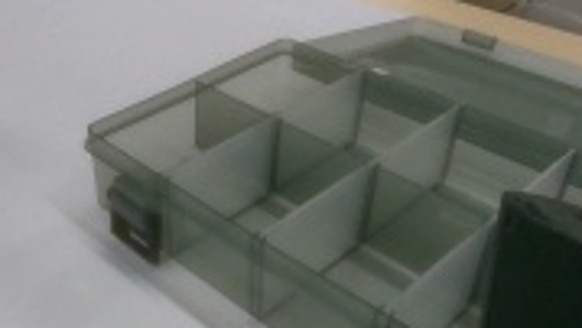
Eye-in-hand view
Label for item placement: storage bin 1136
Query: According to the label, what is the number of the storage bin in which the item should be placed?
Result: The item should be placed in storage bin 1136.
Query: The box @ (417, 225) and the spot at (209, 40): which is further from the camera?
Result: the spot at (209, 40)
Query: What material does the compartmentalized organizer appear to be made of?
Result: Translucent, tinted plastic
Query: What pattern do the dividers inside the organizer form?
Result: A grid of compartments
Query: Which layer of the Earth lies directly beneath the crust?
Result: The mantle
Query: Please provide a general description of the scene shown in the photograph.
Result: An open, translucent organizer with several empty compartments rests on a pale surface. A dark latch is visible on its near side, and its lid lies open behind it. A dark object intrudes at the lower right of the view.
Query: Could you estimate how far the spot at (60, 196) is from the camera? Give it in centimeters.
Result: 31.1 cm
